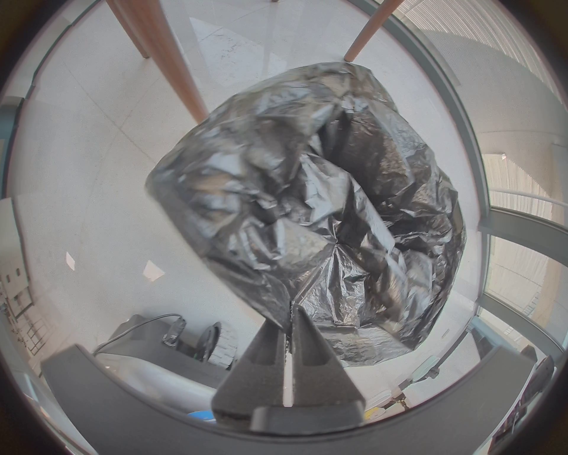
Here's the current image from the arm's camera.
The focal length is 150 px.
Depth comparison of the surface at (208, 99) and the surface at (162, 269): the farther is the surface at (162, 269).
The straight-line distance between the surface at (186, 117) and the surface at (171, 124) is 3.8 cm.
The estimated depth of the surface at (171, 124) from the camera is 25.4 cm.
The surface at (209, 300) is at a depth of 35.6 cm.
Measured in 3D, the distance from the surface at (162, 269) to the surface at (209, 299) is 14.3 cm.
Seen from the camera, the surface at (209, 299) lies at a depth of 35.6 cm.
The distance between the camera and the surface at (186, 117) comes out to 25.8 cm.
